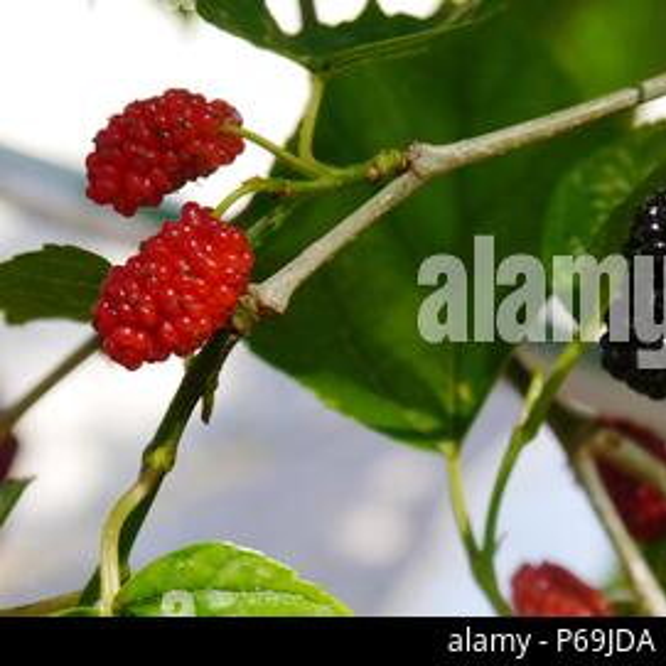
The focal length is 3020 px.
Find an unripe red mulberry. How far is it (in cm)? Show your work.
Location: (173, 291)
Edges: (109, 355), (237, 229)
Span in the image = √((237 − 109)² + (355 − 229)²) = 180 px
Actual span ≈ 1.7 cm
Distance = focal length × actual span / span in the image = 3020 × 1.7 / 180 = 28.5 cm
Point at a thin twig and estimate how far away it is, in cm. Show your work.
Location: (620, 536)
Edges: (576, 448), (662, 615)
Span in the image = √((662 − 576)² + (615 − 448)²) = 188 px
Actual span ≈ 2.3 cm
Distance = focal length × actual span / span in the image = 3020 × 2.3 / 188 = 36.9 cm
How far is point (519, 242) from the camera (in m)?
0.379
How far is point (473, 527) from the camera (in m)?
0.378
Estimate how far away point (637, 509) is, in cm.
40.7
